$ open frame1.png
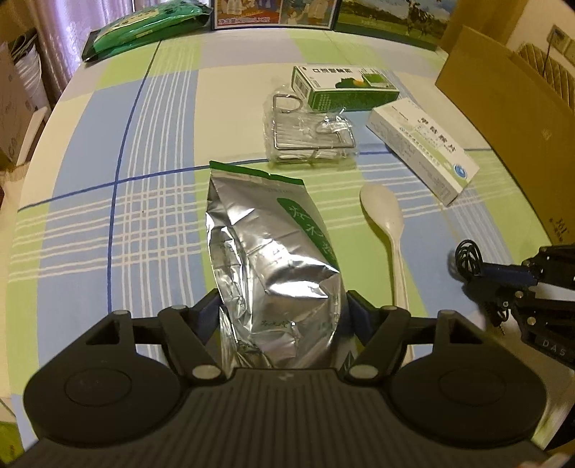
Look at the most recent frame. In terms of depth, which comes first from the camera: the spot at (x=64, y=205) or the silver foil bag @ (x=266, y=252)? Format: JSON {"answer": "silver foil bag @ (x=266, y=252)"}
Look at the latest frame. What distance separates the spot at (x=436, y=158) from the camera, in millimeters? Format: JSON {"answer_mm": 224}
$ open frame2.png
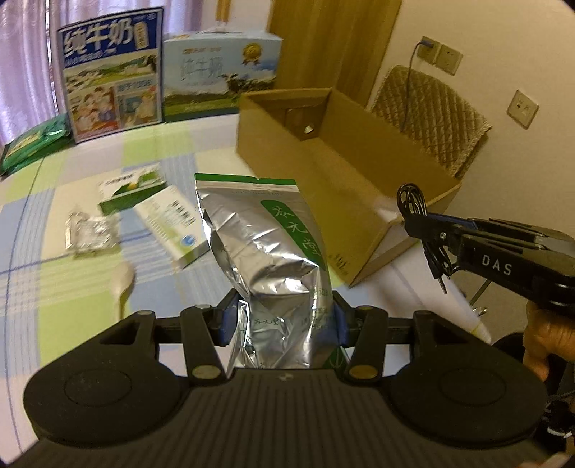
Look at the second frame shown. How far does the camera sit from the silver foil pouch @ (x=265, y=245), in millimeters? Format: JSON {"answer_mm": 134}
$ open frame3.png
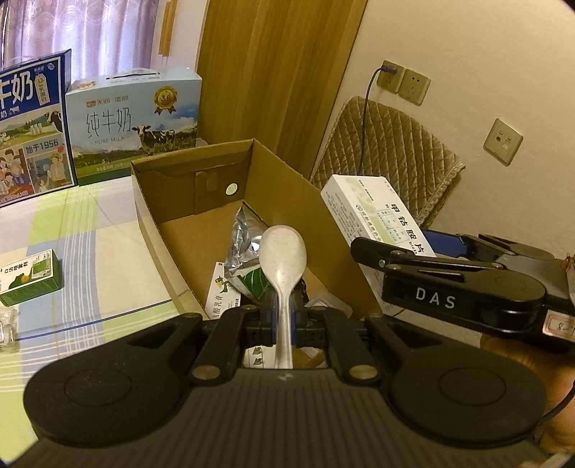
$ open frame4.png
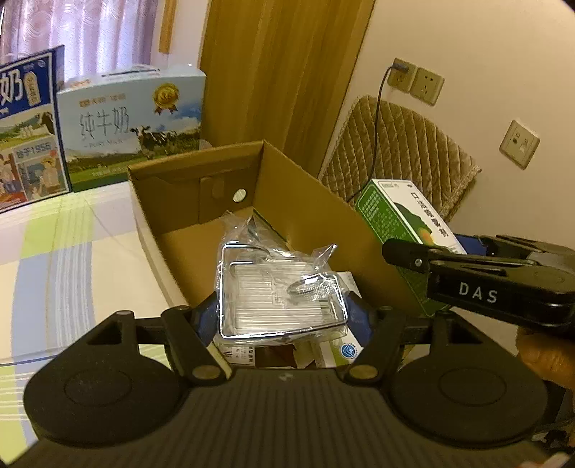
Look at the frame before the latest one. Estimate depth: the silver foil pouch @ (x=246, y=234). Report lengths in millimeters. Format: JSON {"answer_mm": 375}
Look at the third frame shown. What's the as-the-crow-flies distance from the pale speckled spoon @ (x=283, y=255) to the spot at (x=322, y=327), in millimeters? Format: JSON {"answer_mm": 79}
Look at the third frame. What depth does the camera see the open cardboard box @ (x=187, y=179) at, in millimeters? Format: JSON {"answer_mm": 397}
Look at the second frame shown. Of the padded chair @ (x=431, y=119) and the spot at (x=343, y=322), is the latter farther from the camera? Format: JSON {"answer": false}
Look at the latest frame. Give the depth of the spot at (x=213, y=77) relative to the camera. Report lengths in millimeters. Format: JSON {"answer_mm": 542}
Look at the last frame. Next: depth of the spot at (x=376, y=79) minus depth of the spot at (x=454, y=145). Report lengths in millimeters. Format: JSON {"answer_mm": 168}
